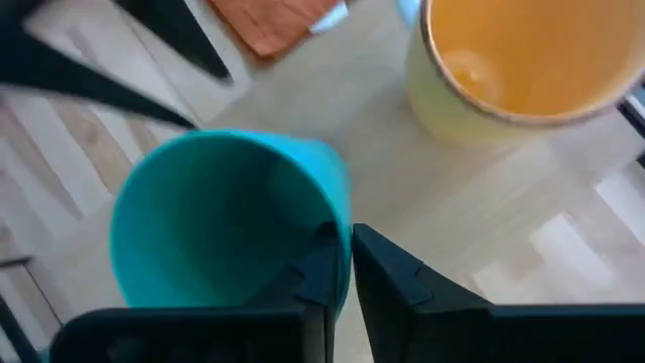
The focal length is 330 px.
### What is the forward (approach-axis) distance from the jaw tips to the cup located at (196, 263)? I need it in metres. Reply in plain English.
In the gripper's forward direction, the gap from the tips to the cup located at (196, 263) measures 0.007 m.

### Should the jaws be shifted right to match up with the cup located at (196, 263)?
no

